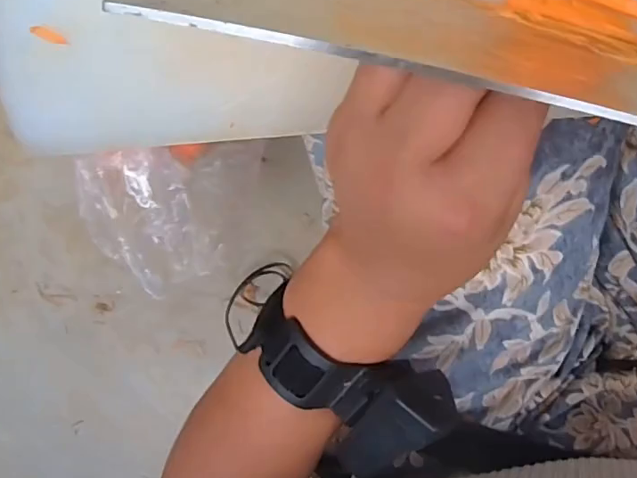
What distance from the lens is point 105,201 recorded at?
1.622 feet

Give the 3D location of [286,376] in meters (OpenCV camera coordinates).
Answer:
(-0.017, 0.063, 0.249)

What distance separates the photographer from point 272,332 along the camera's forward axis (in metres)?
0.25

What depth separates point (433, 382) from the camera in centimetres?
24.3

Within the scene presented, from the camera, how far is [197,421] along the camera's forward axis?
296 millimetres

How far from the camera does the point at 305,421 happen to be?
10.69 inches

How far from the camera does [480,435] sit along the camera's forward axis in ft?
1.02

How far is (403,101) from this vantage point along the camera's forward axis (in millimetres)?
161

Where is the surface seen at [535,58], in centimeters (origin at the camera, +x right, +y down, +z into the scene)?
(6.4, -5.5, 15.0)

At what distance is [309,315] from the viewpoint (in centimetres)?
24.2

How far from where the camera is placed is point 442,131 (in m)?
0.16
